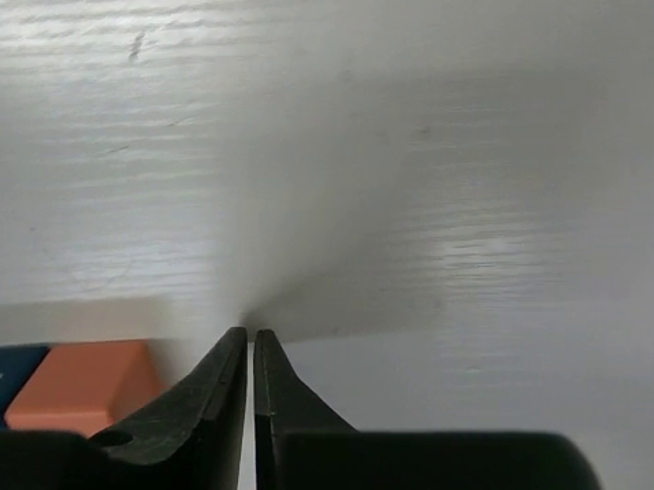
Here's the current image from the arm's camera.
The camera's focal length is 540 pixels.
Of the two upright gridlines in a rule-of-thirds overlay, which one, right or left, is more distant from the orange block near <86, 386>?
right
Want the orange block near <86, 386> closer to the image centre? Push it from which side, left or right?
left
